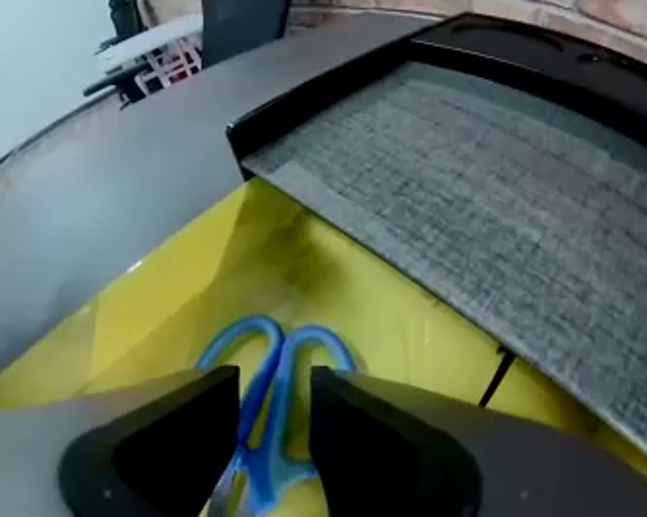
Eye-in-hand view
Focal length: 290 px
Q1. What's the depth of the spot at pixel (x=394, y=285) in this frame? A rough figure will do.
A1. The spot at pixel (x=394, y=285) appears at a camera distance of 6 inches.

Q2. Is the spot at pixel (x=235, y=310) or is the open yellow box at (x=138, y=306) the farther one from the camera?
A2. Of the spot at pixel (x=235, y=310) and the open yellow box at (x=138, y=306), the camera is farther from the spot at pixel (x=235, y=310).

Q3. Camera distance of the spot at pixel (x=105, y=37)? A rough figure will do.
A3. Along the camera's viewing axis, the spot at pixel (x=105, y=37) is 84 inches out.

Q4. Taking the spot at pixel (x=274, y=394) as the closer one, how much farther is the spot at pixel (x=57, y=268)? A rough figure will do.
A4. How much farther the spot at pixel (x=57, y=268) is than the spot at pixel (x=274, y=394) from the camera: 2 inches.

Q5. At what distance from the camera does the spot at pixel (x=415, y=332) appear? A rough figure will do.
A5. The range from the camera to the spot at pixel (x=415, y=332) is 5 inches.

